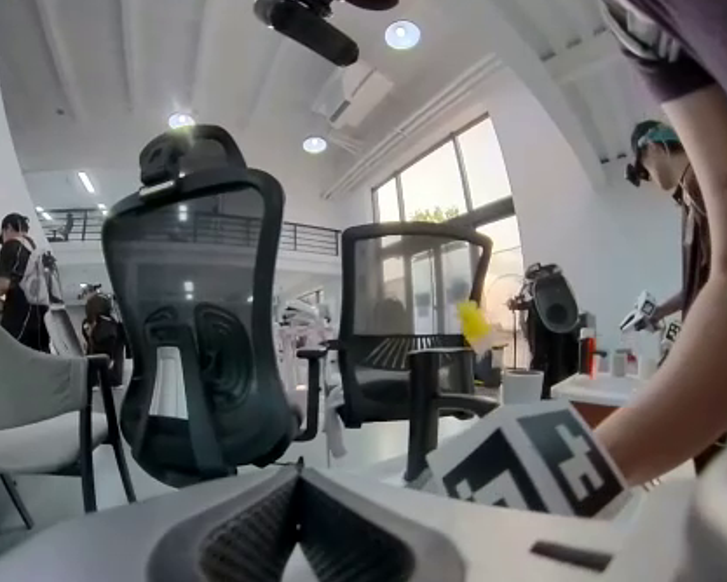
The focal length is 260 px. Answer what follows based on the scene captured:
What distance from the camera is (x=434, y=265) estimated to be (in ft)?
2.599

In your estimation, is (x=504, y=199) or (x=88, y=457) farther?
(x=504, y=199)

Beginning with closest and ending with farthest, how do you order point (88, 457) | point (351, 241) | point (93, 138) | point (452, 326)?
1. point (88, 457)
2. point (351, 241)
3. point (452, 326)
4. point (93, 138)

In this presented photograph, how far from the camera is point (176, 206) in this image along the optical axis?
47.6 cm

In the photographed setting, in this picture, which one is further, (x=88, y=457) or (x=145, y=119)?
(x=145, y=119)

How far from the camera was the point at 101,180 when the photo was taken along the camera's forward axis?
365.5 cm

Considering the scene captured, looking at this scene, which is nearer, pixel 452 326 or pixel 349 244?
pixel 349 244

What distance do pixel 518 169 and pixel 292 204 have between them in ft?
15.043

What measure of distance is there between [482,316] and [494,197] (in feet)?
14.325

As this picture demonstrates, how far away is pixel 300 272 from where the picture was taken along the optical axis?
20.690 ft

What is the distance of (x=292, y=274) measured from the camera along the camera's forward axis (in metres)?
6.299

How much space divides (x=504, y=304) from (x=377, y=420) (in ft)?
12.170

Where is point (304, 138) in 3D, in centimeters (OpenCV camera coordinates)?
(-117.3, -344.8, 552.8)

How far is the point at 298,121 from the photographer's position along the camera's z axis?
5.114m

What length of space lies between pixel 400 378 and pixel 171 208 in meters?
0.787

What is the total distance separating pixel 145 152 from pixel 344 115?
518.4 centimetres

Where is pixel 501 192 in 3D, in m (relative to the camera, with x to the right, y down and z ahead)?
(2.178, -1.568, 4.067)

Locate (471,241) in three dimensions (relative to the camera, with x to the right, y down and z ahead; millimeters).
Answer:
(320, -151, 792)

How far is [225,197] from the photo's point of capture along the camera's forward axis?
1.599 feet

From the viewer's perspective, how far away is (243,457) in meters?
0.428

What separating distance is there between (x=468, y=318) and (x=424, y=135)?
5.452m

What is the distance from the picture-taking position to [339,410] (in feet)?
2.575

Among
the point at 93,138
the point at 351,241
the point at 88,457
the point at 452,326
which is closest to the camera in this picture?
the point at 88,457
